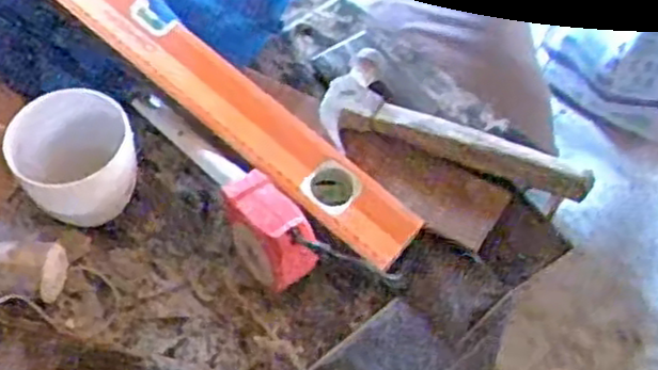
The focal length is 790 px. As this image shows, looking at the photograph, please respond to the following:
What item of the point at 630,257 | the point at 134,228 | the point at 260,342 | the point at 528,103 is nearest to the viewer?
the point at 260,342

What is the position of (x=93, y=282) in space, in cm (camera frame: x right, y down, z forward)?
(-19.1, 7.9, 64.5)

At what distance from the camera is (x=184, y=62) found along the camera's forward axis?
682 millimetres

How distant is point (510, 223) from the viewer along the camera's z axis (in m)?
0.651

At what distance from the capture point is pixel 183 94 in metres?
0.677

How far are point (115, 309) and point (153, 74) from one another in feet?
0.663

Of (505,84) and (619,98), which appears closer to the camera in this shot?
(505,84)

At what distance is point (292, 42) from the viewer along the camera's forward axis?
0.809 metres

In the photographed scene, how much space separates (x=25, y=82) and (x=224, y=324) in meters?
0.312

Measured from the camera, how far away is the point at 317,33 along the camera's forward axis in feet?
2.687

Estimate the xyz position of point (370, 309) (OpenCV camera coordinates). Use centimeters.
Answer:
(3.2, 9.7, 61.4)

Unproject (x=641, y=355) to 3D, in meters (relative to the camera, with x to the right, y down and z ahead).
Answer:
(0.584, 0.320, 1.480)

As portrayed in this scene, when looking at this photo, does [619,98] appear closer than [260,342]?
No

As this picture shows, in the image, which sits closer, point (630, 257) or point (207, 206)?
point (207, 206)

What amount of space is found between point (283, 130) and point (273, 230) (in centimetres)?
11.3

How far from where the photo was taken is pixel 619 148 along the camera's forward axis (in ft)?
5.905

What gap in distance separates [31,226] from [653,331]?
1232 millimetres

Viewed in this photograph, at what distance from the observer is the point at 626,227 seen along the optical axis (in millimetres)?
1704

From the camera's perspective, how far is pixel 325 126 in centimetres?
69.5

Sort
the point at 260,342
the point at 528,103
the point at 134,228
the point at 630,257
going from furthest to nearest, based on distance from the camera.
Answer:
1. the point at 630,257
2. the point at 528,103
3. the point at 134,228
4. the point at 260,342

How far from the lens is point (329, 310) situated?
0.620 m

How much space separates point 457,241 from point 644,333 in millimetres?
1035

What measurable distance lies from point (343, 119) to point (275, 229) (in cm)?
16.8
